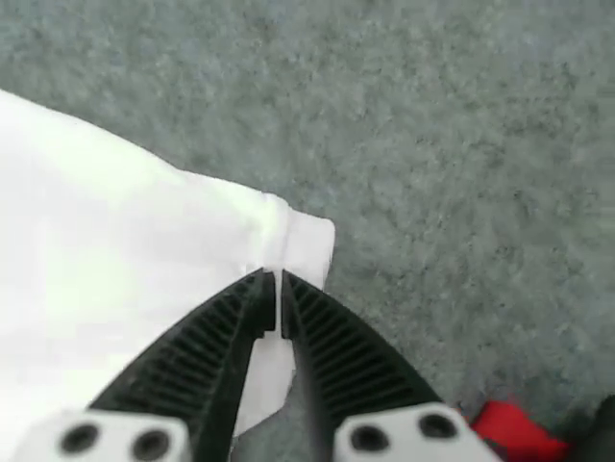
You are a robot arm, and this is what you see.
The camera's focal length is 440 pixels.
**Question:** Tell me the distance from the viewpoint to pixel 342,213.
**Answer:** around 14.5 centimetres

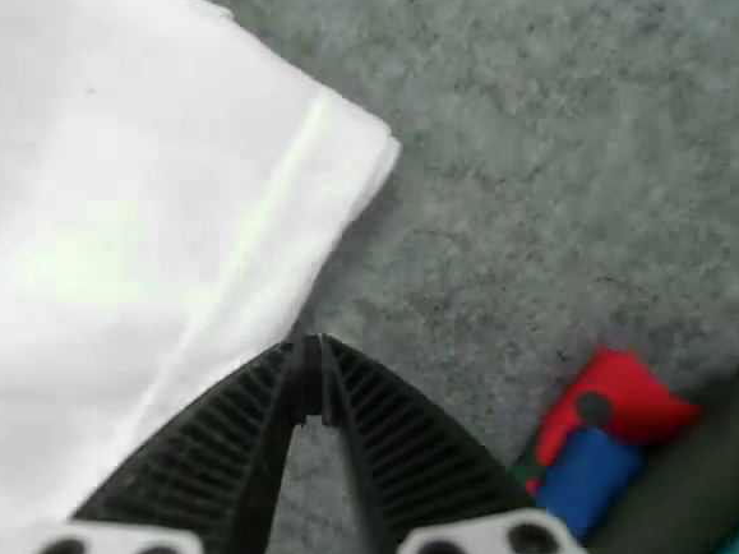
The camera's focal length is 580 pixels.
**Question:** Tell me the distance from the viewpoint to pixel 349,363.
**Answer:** around 12.4 centimetres

